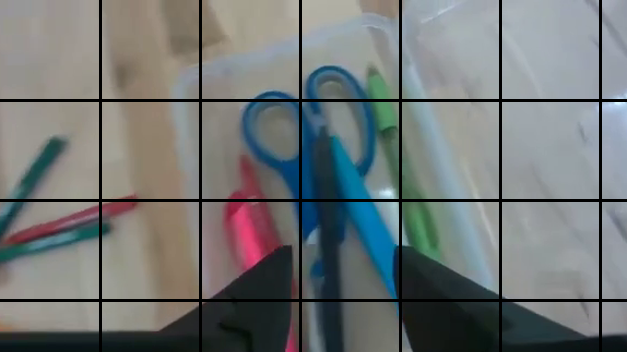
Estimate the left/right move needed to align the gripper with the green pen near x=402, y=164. right: 1.6 inches
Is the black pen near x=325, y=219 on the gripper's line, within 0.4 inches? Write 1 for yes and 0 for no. 0
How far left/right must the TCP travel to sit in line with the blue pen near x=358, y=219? right: 0.6 inches
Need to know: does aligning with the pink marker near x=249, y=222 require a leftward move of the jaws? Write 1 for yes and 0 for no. 1
